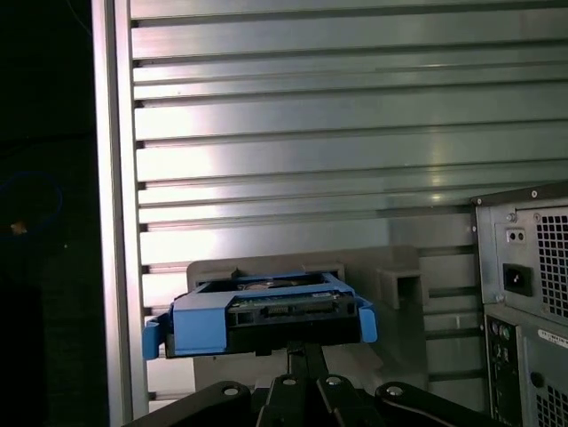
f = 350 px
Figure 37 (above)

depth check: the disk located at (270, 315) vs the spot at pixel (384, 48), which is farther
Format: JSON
{"estimate": "spot at pixel (384, 48)"}
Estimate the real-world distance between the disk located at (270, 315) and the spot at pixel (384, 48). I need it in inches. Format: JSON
{"estimate_in": 11.4}
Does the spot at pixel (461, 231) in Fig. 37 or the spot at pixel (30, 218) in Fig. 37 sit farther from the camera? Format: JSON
{"estimate": "spot at pixel (30, 218) in Fig. 37"}
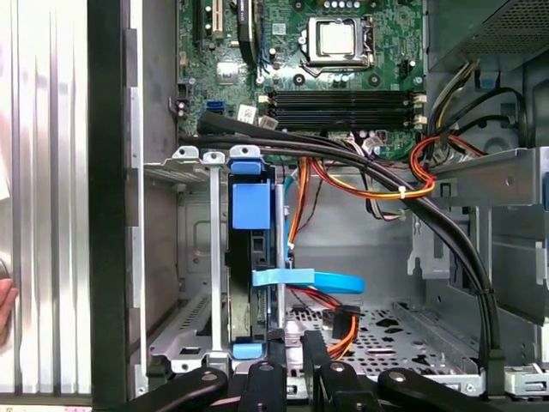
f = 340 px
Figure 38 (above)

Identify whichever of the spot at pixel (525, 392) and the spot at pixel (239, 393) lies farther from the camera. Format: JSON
{"estimate": "spot at pixel (525, 392)"}
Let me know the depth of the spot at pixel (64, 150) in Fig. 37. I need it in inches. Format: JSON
{"estimate_in": 43.8}
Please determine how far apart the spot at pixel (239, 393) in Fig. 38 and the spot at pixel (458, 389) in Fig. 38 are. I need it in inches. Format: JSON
{"estimate_in": 5.7}
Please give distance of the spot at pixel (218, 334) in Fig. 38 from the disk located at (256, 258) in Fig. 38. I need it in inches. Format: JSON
{"estimate_in": 1.9}
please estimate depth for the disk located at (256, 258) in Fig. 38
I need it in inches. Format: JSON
{"estimate_in": 7.8}
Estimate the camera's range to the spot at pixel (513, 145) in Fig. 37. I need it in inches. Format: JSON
{"estimate_in": 13.4}
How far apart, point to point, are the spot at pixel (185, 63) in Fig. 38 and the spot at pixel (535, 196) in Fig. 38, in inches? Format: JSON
{"estimate_in": 12.1}
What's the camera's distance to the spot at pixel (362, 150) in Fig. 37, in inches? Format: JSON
{"estimate_in": 13.3}
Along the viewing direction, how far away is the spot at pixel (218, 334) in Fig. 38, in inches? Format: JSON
{"estimate_in": 7.8}
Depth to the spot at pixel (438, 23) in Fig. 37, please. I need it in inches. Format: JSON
{"estimate_in": 13.5}
